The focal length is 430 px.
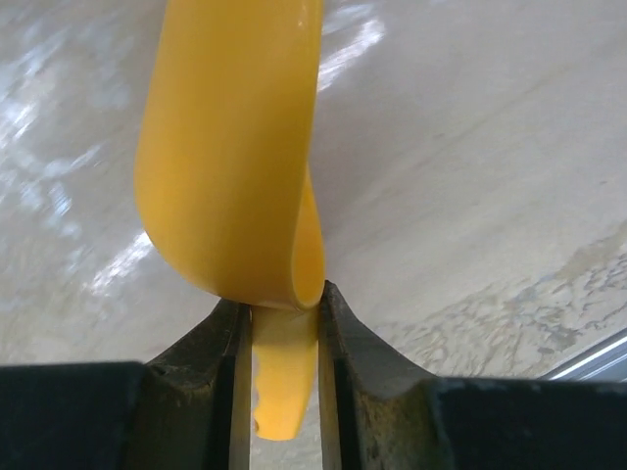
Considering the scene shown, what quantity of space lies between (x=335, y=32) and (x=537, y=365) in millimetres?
223

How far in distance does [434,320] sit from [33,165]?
0.570 feet

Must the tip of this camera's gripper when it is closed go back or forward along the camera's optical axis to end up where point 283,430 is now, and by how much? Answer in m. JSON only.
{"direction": "forward", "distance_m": 0.041}

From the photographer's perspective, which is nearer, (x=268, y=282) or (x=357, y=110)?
(x=268, y=282)

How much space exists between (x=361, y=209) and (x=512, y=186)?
60 mm

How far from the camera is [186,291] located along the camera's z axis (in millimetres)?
160

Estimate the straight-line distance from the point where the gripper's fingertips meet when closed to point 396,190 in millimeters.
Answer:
60

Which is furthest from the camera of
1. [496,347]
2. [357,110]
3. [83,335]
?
[496,347]

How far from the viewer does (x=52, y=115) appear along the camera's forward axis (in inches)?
4.47

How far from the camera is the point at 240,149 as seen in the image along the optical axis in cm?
8.3

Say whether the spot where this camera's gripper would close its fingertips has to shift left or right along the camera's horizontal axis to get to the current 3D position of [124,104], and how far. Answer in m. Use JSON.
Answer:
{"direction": "left", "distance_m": 0.043}

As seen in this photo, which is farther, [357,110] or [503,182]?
[503,182]

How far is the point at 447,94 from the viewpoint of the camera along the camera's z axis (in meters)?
0.138

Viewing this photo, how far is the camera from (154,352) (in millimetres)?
175

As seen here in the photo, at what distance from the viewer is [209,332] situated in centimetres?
9.7

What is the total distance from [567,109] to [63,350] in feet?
0.685

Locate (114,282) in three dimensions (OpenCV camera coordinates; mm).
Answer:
(-73, 17, 151)

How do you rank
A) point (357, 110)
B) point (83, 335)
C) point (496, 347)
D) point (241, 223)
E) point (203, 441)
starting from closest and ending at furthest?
point (203, 441) → point (241, 223) → point (357, 110) → point (83, 335) → point (496, 347)

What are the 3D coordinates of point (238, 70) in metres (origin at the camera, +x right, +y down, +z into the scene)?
(-0.014, -0.030, 0.077)

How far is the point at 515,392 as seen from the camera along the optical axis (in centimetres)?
3.3

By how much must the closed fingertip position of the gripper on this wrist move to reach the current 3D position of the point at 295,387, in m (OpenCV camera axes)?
(0.003, 0.030, 0.015)

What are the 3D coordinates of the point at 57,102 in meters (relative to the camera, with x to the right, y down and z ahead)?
(-0.070, -0.036, 0.112)

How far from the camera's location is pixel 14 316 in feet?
0.490

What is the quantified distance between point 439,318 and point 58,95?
177 millimetres

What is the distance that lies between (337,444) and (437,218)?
0.105 metres

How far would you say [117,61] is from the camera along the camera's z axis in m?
0.110

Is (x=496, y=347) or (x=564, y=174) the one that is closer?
(x=564, y=174)
